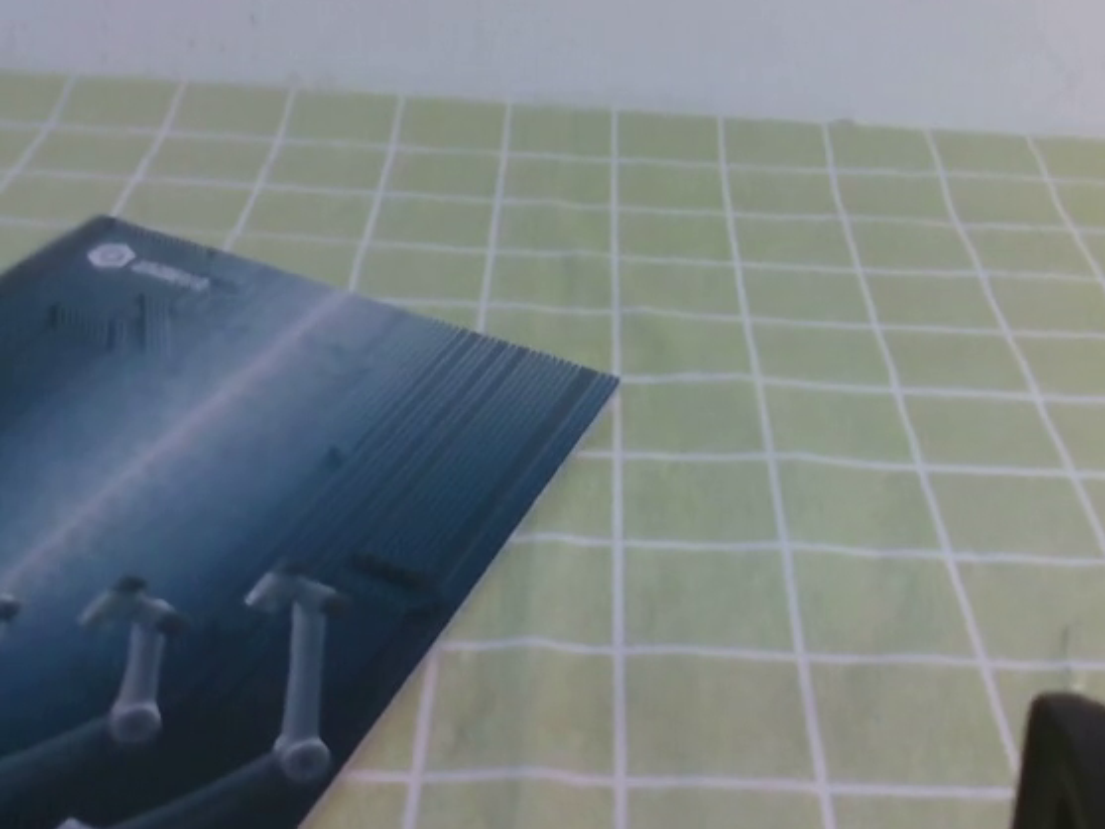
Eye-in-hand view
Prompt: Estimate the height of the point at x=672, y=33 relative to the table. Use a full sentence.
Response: Relative to the table, the height of the point at x=672, y=33 is 3.9 centimetres.

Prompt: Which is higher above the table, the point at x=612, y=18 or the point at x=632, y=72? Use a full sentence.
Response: The one that's higher is the point at x=612, y=18.

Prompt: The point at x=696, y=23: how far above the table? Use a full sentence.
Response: Relative to the table, the height of the point at x=696, y=23 is 4.4 centimetres.

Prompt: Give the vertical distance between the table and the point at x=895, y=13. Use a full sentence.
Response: Relative to the table, the height of the point at x=895, y=13 is 5.5 centimetres.

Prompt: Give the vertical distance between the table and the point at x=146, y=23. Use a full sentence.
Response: Measured up from the table, the point at x=146, y=23 is at 2.5 centimetres.

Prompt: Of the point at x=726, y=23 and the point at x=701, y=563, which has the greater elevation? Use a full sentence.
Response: Of the point at x=726, y=23 and the point at x=701, y=563, the point at x=726, y=23 is higher.

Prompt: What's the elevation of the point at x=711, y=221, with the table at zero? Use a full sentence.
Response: The point at x=711, y=221 is 0.0 centimetres above the table.

